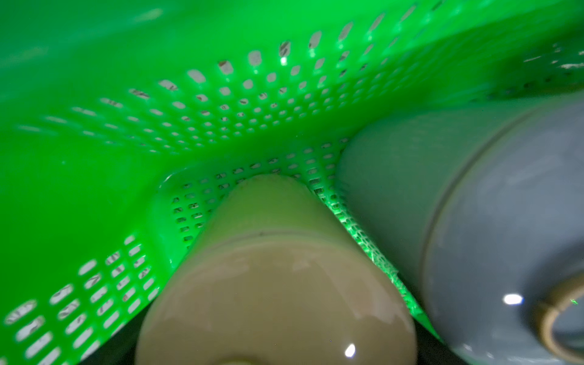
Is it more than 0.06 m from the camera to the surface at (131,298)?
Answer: yes
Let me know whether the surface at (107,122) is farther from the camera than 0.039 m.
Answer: yes
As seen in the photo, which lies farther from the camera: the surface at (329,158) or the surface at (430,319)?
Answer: surface at (329,158)
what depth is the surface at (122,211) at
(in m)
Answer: 0.115
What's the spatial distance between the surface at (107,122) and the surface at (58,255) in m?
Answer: 0.067
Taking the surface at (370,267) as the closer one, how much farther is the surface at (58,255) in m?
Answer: 0.032
